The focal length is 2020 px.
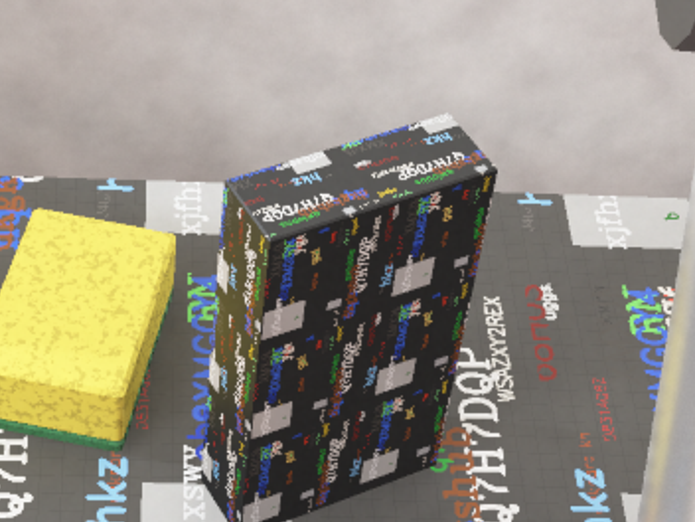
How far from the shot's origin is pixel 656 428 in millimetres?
514

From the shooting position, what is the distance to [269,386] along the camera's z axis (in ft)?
2.53

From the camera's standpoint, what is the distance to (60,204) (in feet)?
3.16

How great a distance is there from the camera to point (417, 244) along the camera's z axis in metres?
0.76

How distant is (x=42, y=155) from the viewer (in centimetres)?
121.5

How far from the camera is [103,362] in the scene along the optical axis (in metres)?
0.84

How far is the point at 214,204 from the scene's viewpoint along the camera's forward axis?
3.198ft

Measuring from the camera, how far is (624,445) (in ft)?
2.92

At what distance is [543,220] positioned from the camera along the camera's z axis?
99.0 cm
